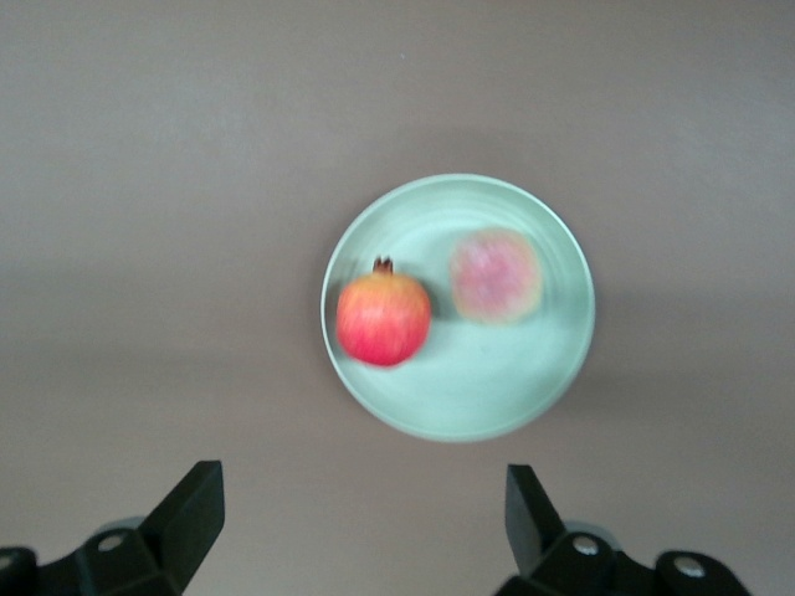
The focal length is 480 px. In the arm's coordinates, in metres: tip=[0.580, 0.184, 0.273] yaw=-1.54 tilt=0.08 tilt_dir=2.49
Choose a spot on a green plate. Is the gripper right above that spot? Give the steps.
Green plate: pixel (478, 381)
Spot straight below the gripper: (396, 336)
Error right in the picture ≈ 0.069 m
Error up in the picture ≈ -0.061 m
Picture right, in the arm's axes = (cos(yaw), sin(yaw)) = (cos(-1.54), sin(-1.54)) = (0.031, -1.000)
Picture up, in the arm's axes = (-sin(yaw), cos(yaw)) = (1.000, 0.031)
Move = error right × picture right + error up × picture up = 0.069 × (0.031, -1.000) + (-0.061) × (1.000, 0.031) = (-0.059, -0.071) m
Goal = tip + move = (0.580, 0.184) + (-0.059, -0.071) = (0.521, 0.113) m
Distance to move = √((-0.059)² + (-0.071)²) = 0.092 m
Lined up (within 0.02 m)? 0.092 ≥ 0.02, so no
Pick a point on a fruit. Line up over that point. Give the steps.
Fruit: pixel (385, 304)
Spot straight below the gripper: (396, 336)
Error right in the picture ≈ -0.007 m
Error up in the picture ≈ 0.023 m
Picture right, in the arm's axes = (cos(yaw), sin(yaw)) = (cos(-1.54), sin(-1.54)) = (0.031, -1.000)
Picture up, in the arm's axes = (-sin(yaw), cos(yaw)) = (1.000, 0.031)
Move = error right × picture right + error up × picture up = -0.007 × (0.031, -1.000) + 0.023 × (1.000, 0.031) = (0.023, 0.008) m
Goal = tip + move = (0.580, 0.184) + (0.023, 0.008) = (0.603, 0.192) m
Distance to move = √(0.023² + 0.008²) = 0.024 m
Lined up before the move (within 0.02 m)? 0.024 ≥ 0.02, so no
